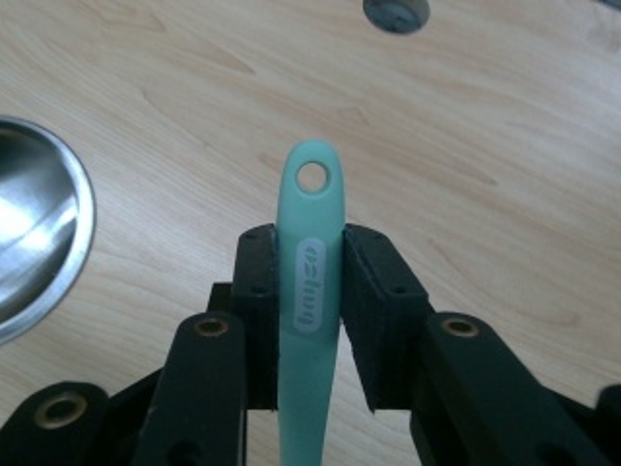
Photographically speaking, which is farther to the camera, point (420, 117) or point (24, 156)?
point (420, 117)

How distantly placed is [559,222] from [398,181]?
105 millimetres

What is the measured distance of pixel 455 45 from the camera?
1.029 ft

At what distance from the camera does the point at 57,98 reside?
0.262 metres

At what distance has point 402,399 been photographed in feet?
0.266

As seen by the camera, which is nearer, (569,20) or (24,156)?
(24,156)

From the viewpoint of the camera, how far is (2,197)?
23.4 cm

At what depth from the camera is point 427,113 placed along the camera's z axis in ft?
0.963

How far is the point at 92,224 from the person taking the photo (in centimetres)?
23.9

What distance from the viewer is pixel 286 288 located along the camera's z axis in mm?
102

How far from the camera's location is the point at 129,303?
0.757 feet

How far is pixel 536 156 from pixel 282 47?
0.615 ft

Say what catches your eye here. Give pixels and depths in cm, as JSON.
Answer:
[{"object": "handle", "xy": [309, 292], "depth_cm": 10.1}]

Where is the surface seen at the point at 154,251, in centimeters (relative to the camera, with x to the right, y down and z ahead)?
(-9.2, 1.1, 24.2)

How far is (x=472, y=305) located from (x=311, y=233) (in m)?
0.192

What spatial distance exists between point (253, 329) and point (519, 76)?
312mm

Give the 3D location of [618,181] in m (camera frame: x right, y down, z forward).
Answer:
(0.202, -0.034, 0.296)
